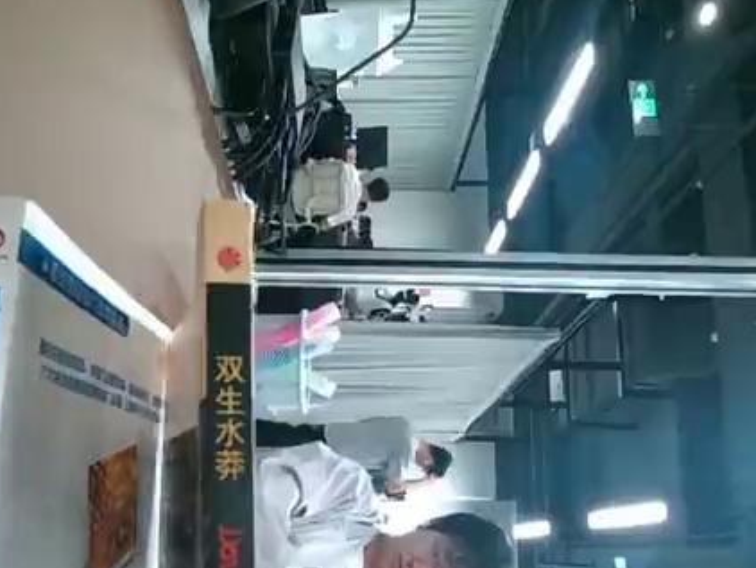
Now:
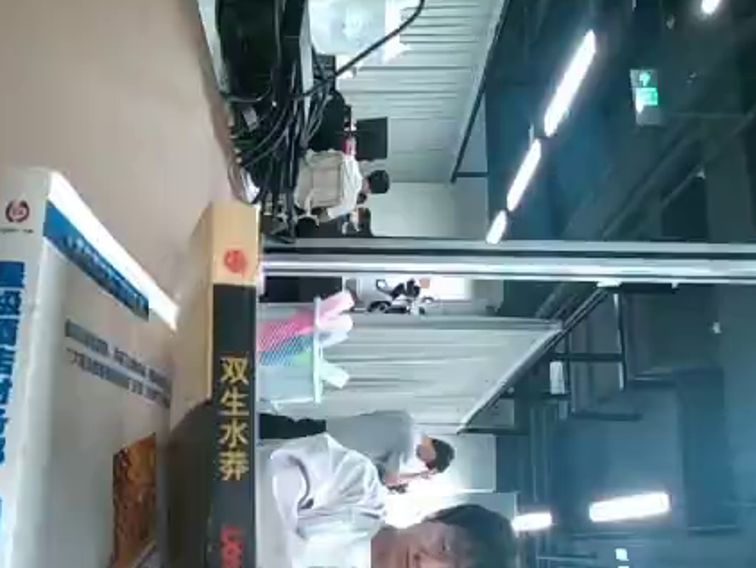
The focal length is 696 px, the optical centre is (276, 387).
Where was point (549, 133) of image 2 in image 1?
[548, 142]
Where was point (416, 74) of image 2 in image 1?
[417, 83]
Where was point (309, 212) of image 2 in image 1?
[309, 220]
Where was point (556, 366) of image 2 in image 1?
[555, 374]
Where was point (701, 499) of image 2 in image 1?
[700, 508]
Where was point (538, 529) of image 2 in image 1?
[537, 538]
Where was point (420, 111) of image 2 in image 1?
[420, 120]
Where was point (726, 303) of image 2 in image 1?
[722, 314]
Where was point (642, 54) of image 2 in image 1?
[640, 65]
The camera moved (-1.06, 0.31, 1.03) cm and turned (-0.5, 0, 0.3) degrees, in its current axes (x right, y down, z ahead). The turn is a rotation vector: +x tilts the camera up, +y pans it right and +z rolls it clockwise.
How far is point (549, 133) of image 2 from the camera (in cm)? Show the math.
Same point in image 1: (548, 142)
Lens distortion: small
Corrected for the turn = (548, 142) rotated by (0.5, 0, -0.3) degrees = (548, 134)
Shift in x = 548 − 549 = -1 px, too small to triangulate
Depth ≈ 566.7 cm
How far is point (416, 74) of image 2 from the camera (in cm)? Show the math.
Same point in image 1: (417, 83)
Lens distortion: small
Corrected for the turn = (417, 83) rotated by (0.5, 0, -0.3) degrees = (416, 75)
Shift in y = 75 − 74 = 1 px, too small to triangulate
Depth ≈ 627.0 cm
